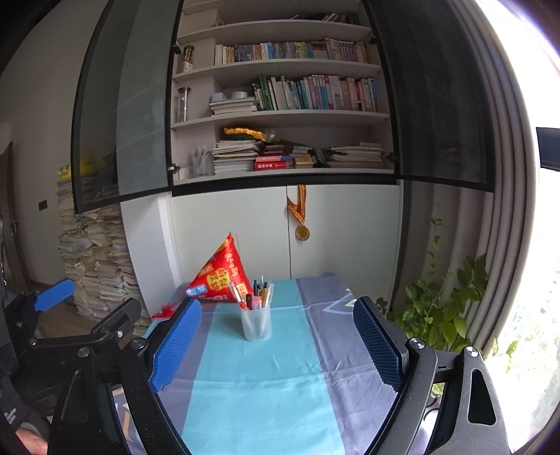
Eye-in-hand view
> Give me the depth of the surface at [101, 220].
91.7 cm.
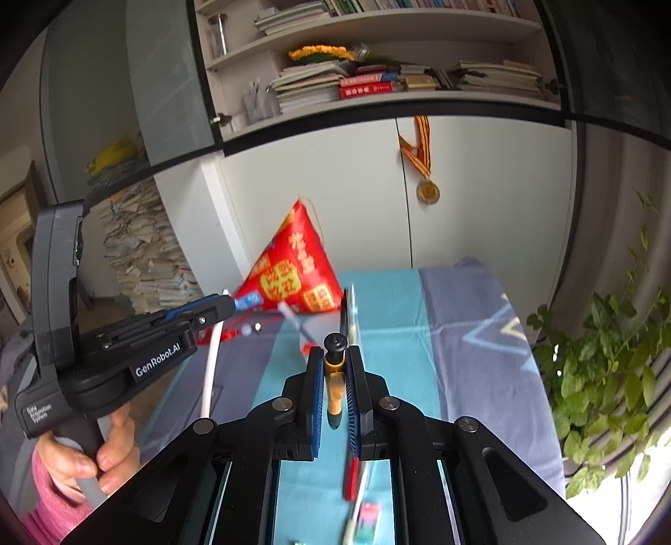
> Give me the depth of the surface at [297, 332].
43.5 cm.
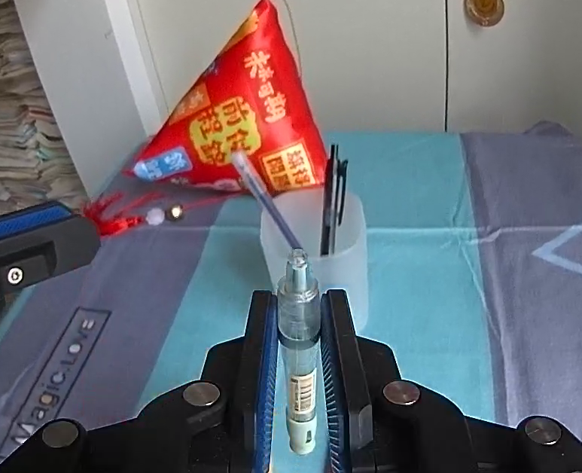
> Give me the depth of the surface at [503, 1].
56.6 cm.
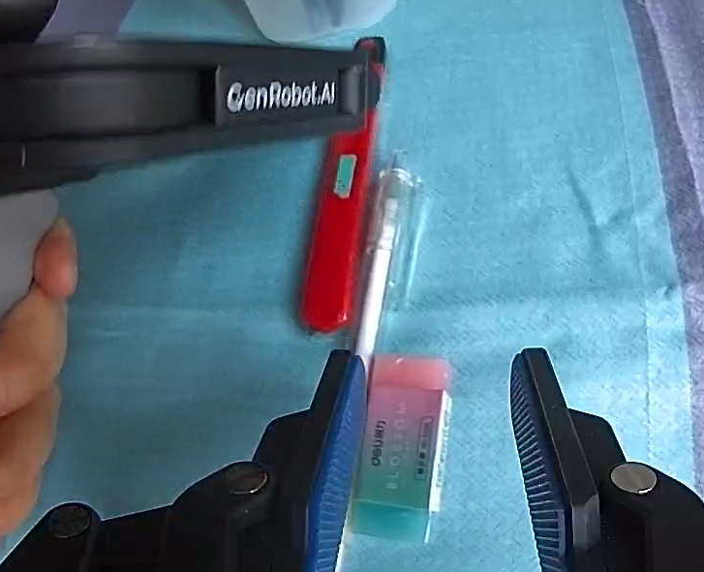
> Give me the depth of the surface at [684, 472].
12.8 cm.
